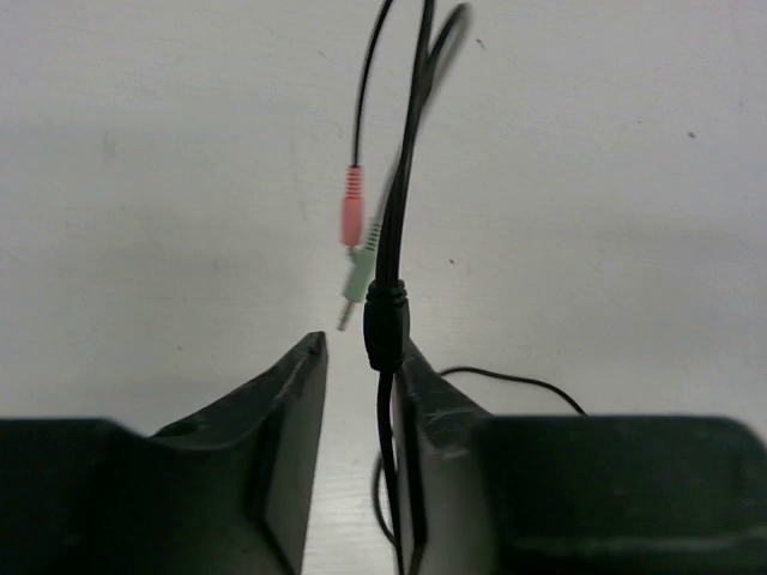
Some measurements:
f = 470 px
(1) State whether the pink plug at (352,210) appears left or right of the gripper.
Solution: left
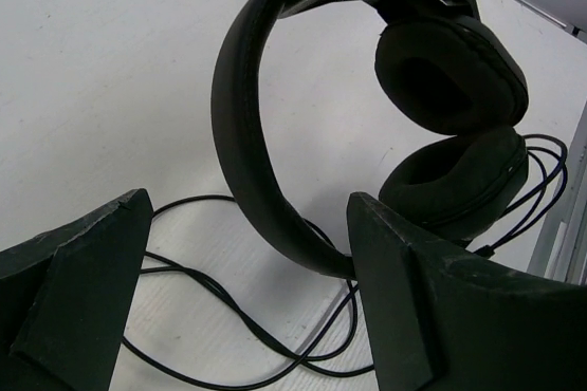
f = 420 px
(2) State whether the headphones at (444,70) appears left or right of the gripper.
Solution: right
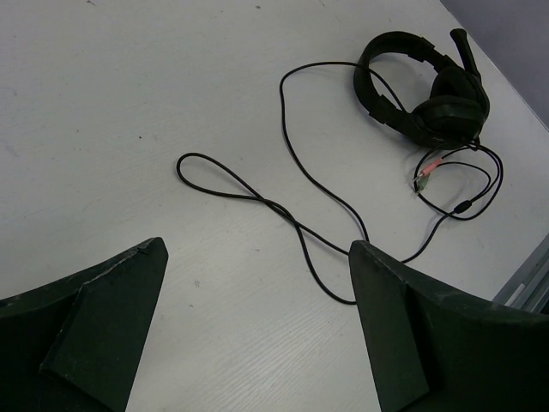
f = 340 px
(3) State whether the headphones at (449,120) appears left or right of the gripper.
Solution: right
